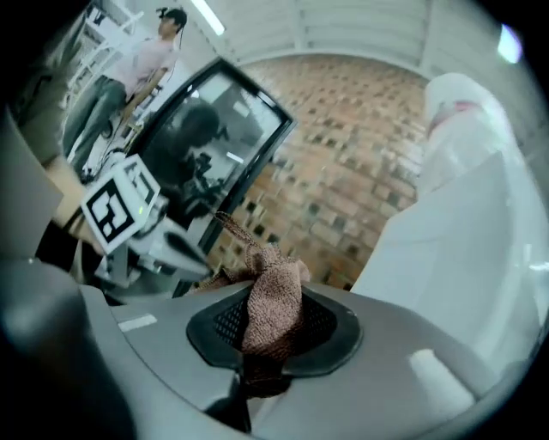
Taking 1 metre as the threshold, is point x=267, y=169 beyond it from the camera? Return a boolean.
false
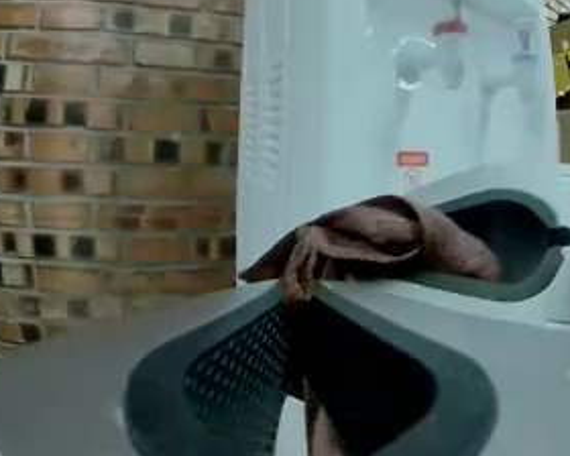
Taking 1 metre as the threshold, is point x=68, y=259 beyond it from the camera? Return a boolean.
false
